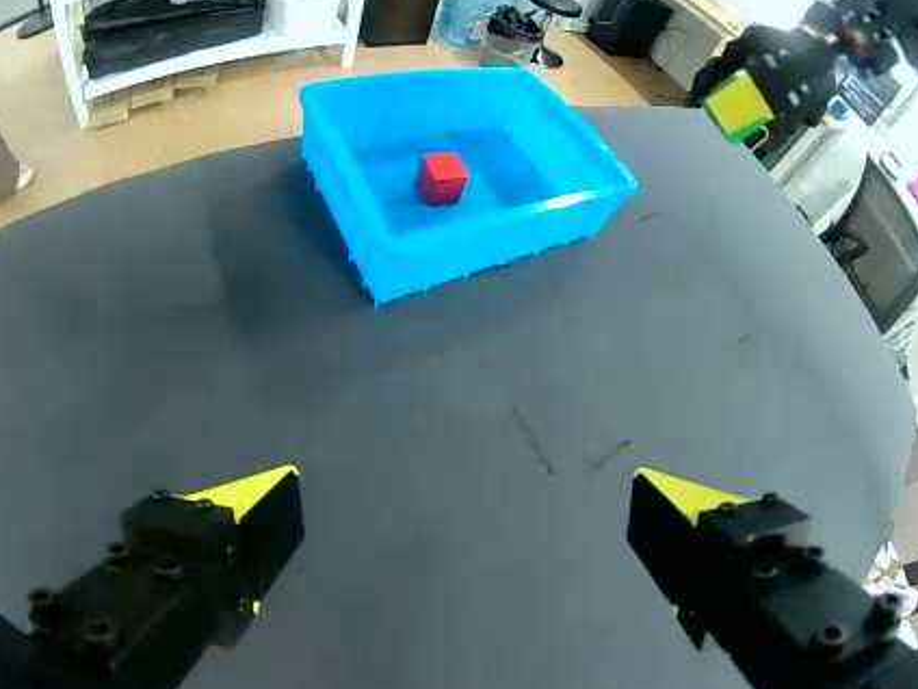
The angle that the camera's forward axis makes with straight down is 31°.
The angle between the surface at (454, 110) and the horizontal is 85°.
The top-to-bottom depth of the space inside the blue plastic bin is 2.7 in.
